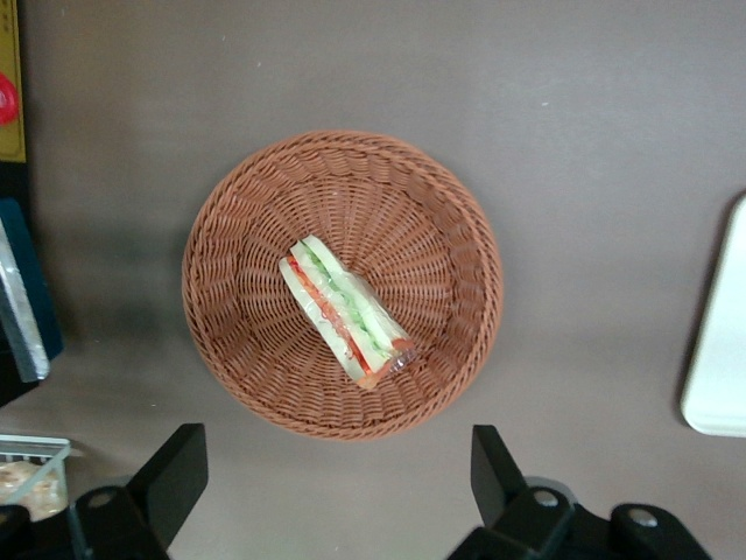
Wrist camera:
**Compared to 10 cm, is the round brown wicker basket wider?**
yes

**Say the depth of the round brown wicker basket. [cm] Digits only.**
45.1

